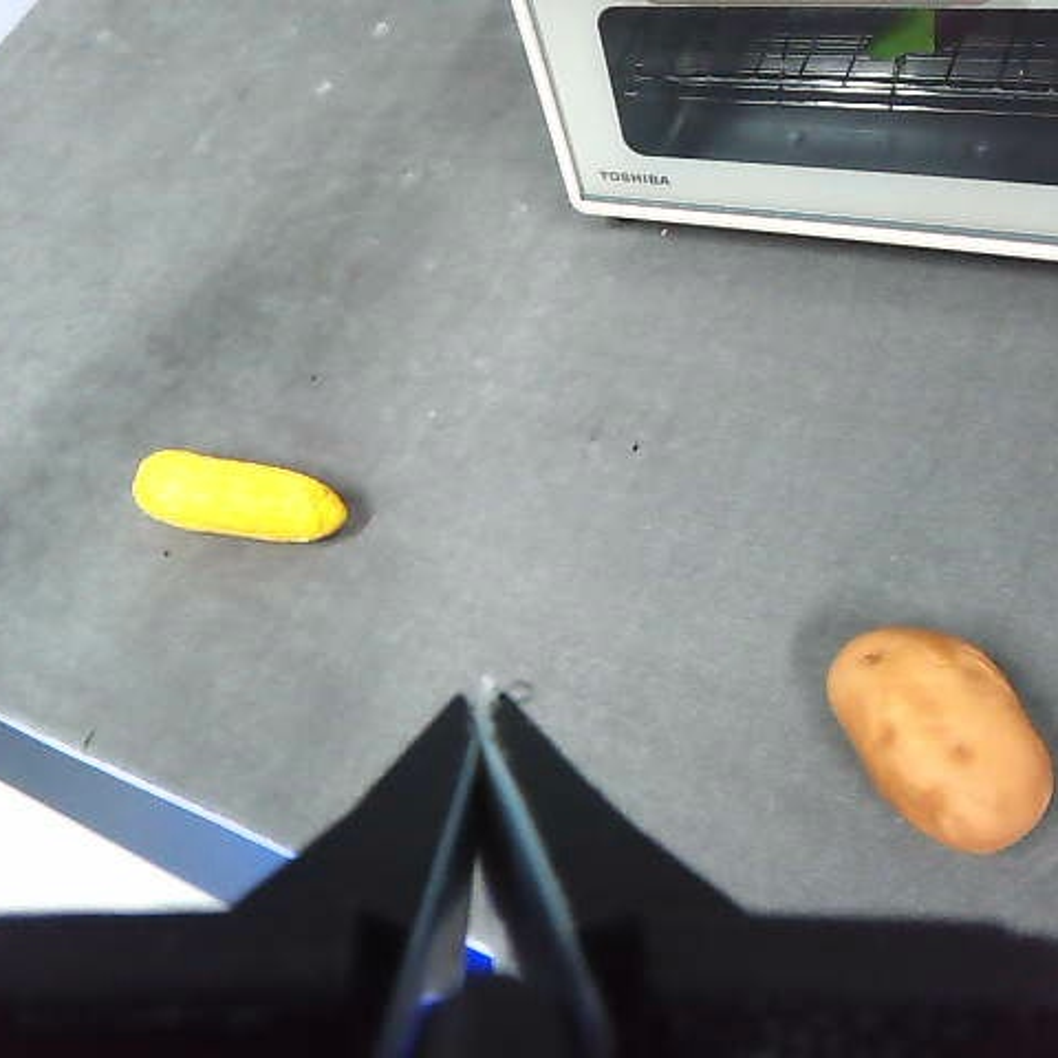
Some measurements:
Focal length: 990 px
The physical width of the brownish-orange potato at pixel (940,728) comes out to 59mm.
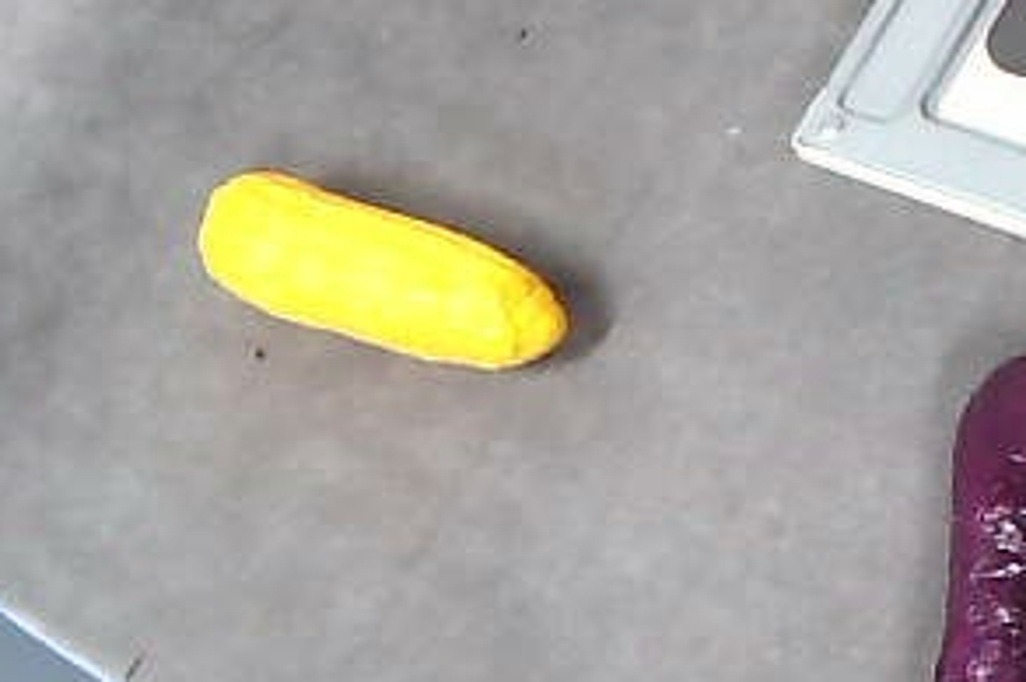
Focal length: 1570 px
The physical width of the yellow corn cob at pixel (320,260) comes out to 40mm.
